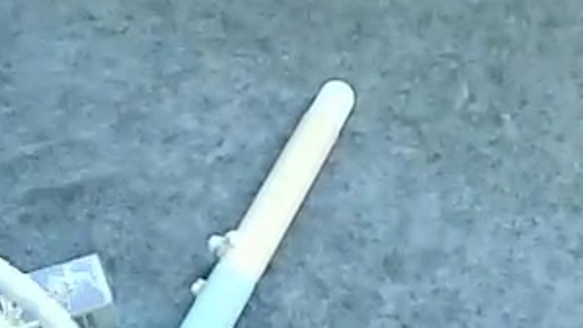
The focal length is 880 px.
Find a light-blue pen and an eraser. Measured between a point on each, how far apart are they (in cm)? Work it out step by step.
Light-blue pen: at (225, 291), depth ≈ 23.2 cm
Eraser: at (75, 284), depth ≈ 22.4 cm
Offset in the image plane ≈ 3.7 cm
Depth offset = 23.2 − 22.4 = 0.8 cm
Straight-line distance = √(offset in the image plane² + depth offset²) = √(3.7² + 0.8²) = 3.8 cm
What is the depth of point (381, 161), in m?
0.27
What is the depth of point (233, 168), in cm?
25.9
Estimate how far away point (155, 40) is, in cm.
28.2
